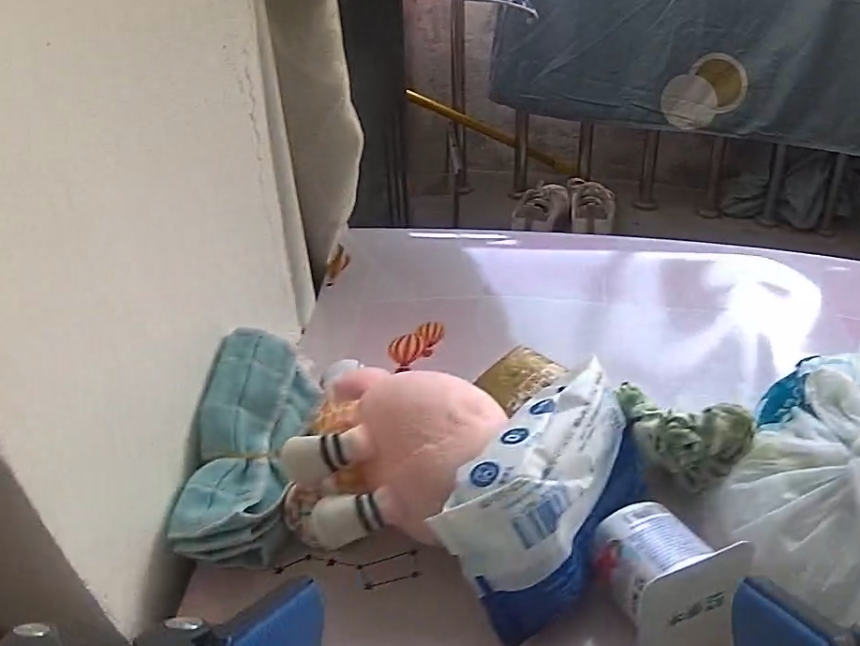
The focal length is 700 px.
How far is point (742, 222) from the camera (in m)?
1.563
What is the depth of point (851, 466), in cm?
31.2
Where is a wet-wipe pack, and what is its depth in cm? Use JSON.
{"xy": [523, 512], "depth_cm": 30.6}
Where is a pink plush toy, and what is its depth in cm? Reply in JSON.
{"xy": [424, 423], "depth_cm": 34.9}
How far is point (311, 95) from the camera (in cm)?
47.3
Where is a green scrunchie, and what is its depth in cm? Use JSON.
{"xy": [695, 448], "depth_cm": 36.4}
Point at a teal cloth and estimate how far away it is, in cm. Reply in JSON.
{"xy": [258, 402], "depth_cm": 39.6}
